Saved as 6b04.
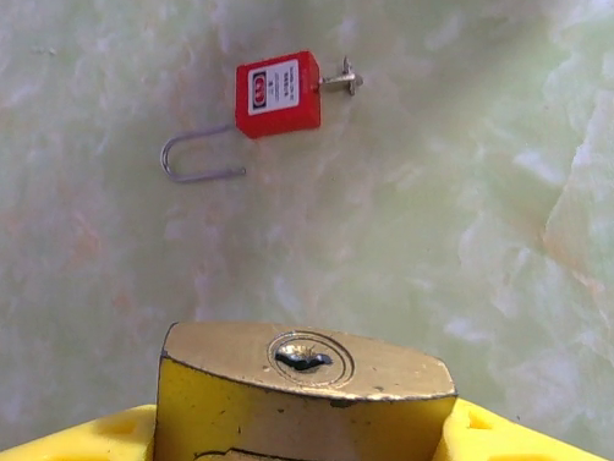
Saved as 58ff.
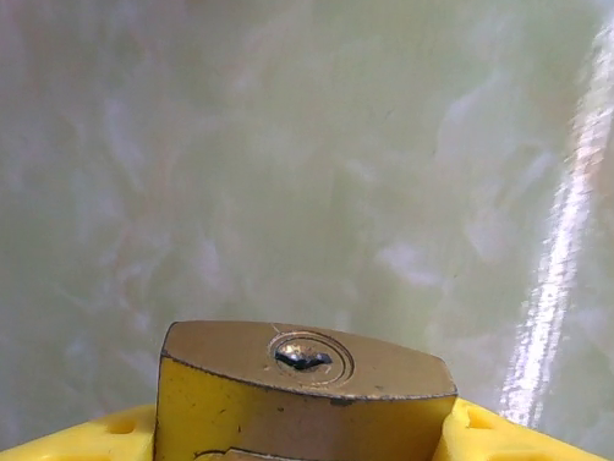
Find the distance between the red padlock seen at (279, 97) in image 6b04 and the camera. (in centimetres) approx. 26.6 cm
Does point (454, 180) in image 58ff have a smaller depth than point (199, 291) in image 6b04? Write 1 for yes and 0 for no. 1
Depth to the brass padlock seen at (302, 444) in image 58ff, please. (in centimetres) approx. 7.1 cm
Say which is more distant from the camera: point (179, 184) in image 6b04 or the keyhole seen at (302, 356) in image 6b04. point (179, 184) in image 6b04
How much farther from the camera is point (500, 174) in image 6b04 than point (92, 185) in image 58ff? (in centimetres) 9.7 cm
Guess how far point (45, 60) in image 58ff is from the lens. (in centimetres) approx. 14.6 cm
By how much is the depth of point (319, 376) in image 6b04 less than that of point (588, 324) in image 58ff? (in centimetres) 6.1 cm
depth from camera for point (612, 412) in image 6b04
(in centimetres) approx. 20.7 cm
